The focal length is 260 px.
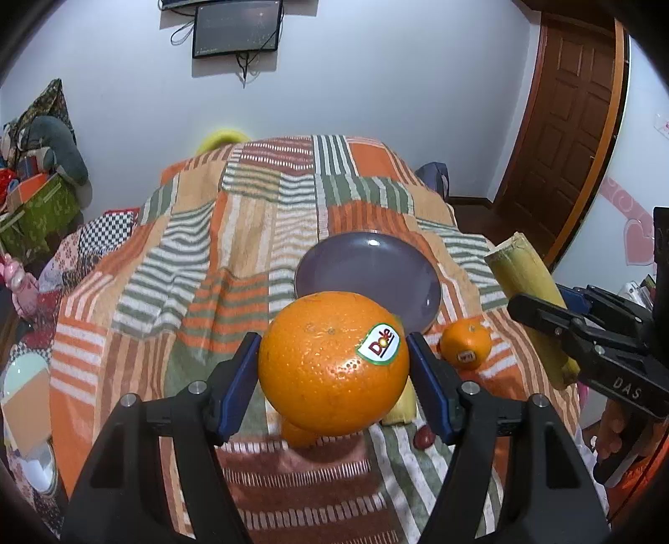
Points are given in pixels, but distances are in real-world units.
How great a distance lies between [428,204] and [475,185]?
1.71 m

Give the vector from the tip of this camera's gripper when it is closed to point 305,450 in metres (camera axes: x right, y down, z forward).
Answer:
(-0.026, 0.123, 0.052)

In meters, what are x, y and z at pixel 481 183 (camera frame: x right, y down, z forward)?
(1.254, -0.735, 1.875)

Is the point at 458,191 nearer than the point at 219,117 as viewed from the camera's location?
No

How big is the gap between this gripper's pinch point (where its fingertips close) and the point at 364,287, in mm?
212

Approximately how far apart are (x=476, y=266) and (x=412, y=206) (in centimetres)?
21.3

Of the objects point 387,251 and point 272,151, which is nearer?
point 387,251

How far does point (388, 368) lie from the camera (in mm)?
88

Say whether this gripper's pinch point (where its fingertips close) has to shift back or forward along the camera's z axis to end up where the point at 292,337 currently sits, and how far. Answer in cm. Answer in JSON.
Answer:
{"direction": "back", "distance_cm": 3.7}

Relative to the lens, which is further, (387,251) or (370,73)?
(370,73)

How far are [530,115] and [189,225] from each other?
2.28m

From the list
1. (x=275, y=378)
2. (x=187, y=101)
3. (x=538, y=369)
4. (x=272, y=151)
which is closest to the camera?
(x=275, y=378)

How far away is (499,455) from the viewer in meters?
0.17

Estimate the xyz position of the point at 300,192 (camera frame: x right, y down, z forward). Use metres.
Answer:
(-0.072, -0.157, 0.511)

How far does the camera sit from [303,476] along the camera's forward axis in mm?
164

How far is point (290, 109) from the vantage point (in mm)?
1107

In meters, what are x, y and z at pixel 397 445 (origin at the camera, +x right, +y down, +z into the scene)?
(0.055, 0.158, 0.188)

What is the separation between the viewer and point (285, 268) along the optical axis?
0.35 meters

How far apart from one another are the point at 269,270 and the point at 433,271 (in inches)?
8.95

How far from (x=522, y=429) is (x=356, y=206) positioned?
45.0 centimetres

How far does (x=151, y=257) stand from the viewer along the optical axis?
13.04 inches

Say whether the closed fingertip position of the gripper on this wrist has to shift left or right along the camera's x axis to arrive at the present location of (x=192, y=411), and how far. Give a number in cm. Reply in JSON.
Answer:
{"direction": "left", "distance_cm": 4.2}

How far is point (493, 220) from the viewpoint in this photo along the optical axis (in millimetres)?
1874

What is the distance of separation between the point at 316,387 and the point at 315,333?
20 millimetres

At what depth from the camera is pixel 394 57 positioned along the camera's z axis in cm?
101.9

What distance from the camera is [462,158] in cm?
163.9

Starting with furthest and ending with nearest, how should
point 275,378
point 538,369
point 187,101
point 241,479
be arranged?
point 187,101, point 538,369, point 241,479, point 275,378
